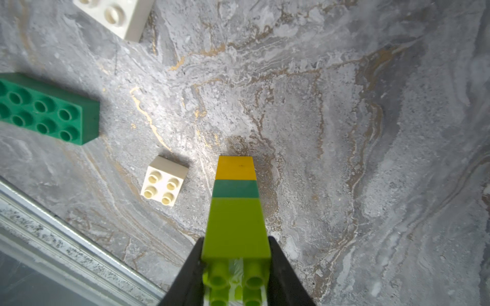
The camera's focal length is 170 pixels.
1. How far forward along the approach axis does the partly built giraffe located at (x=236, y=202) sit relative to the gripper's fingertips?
approx. 15mm
